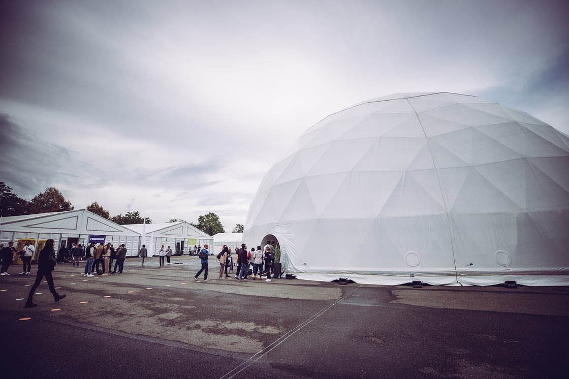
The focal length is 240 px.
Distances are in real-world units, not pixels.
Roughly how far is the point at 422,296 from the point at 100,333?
8.32 meters

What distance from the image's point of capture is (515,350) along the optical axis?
361 centimetres

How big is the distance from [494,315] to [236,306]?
19.8ft

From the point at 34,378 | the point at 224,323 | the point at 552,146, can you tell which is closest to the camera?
the point at 34,378

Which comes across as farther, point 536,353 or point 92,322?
point 92,322

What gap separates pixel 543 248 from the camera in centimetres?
919

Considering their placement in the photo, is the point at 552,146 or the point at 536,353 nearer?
the point at 536,353

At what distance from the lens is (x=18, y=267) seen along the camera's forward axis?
18.0m

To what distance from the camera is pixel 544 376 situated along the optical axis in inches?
113

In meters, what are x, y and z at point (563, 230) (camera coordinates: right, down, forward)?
(10.58, 1.55, 9.13)

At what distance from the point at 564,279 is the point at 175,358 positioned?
42.0 ft

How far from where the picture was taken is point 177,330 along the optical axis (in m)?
4.55

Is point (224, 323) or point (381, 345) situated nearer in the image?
point (381, 345)

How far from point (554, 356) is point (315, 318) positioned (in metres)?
3.69

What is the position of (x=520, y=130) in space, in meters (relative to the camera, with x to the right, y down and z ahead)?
(11.40, -2.85, 11.62)

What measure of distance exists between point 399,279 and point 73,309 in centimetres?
1090

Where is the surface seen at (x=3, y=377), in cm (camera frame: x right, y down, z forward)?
(-333, 223, 286)

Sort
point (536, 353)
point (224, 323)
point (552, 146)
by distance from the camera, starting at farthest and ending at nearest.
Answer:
1. point (552, 146)
2. point (224, 323)
3. point (536, 353)

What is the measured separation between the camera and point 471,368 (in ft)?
10.2

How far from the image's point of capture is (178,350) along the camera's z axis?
3.66 metres

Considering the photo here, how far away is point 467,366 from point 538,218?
9.93 meters

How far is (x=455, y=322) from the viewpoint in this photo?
4918 mm

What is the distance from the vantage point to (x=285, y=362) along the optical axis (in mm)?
3271
